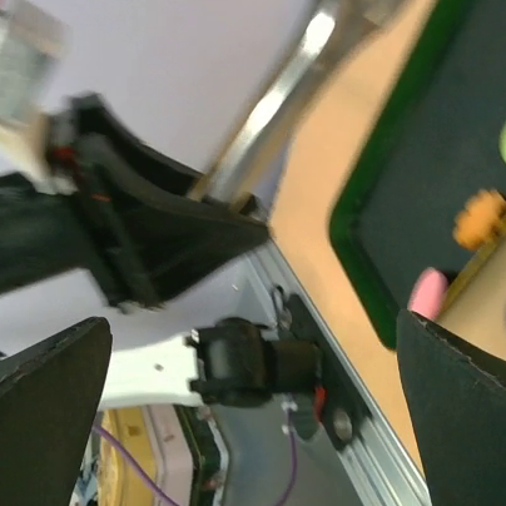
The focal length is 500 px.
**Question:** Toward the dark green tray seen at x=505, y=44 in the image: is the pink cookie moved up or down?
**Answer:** up

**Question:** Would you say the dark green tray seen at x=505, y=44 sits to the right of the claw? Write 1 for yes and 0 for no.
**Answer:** 1

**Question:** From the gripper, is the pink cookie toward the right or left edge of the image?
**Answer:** right

